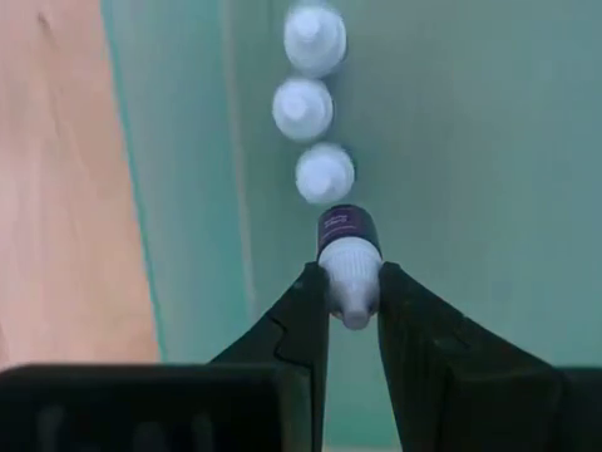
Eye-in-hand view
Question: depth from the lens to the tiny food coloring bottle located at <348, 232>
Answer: 11.1 centimeters

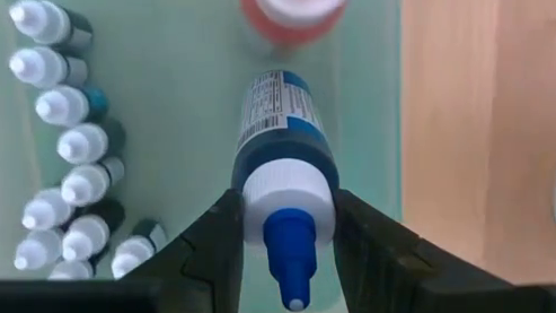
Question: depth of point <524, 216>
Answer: 22.8 centimeters

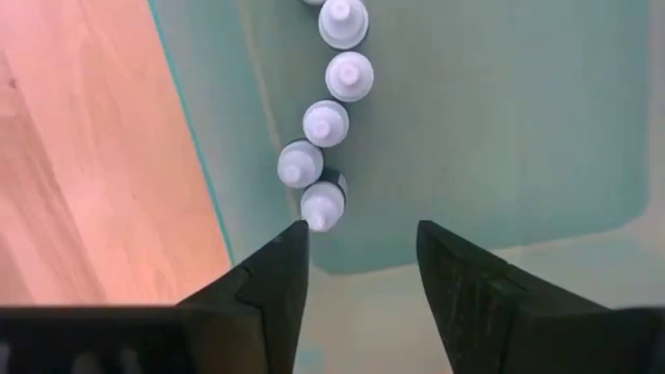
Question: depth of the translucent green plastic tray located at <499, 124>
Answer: 15.4 centimeters

